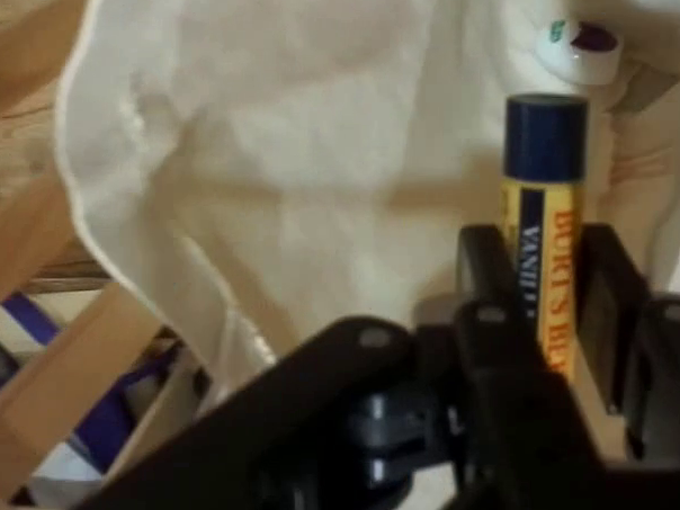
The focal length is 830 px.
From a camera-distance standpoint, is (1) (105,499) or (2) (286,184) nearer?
(1) (105,499)

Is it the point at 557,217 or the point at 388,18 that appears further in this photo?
the point at 388,18

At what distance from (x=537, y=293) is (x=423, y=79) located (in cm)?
24.5

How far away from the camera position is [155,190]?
0.221 m

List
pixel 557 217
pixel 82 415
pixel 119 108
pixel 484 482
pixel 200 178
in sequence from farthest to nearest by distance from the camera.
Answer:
pixel 82 415 → pixel 200 178 → pixel 119 108 → pixel 557 217 → pixel 484 482

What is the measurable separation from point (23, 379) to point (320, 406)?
18.1 centimetres

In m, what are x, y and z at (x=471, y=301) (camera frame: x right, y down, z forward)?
(0.021, 0.007, 0.134)

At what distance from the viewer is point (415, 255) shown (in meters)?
0.342

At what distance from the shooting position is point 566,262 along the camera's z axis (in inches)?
6.38

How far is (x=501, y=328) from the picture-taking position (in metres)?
0.125

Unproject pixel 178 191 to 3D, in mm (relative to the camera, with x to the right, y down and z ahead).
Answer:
(-45, -18, 233)

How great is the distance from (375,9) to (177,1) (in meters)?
0.160

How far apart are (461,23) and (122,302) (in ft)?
0.789

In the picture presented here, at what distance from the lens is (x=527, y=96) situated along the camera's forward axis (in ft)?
0.529

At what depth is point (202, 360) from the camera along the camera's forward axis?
22.1cm

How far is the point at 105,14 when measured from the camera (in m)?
0.164

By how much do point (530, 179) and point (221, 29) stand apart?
119mm

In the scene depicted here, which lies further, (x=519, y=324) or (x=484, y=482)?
(x=519, y=324)

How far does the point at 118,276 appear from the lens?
0.205 metres

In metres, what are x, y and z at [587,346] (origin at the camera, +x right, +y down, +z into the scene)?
(0.050, 0.018, 0.165)

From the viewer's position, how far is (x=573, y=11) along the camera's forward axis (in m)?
0.454

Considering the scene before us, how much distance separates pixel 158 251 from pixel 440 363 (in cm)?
11.2

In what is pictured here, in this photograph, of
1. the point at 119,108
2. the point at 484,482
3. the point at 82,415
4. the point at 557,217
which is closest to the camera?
the point at 484,482
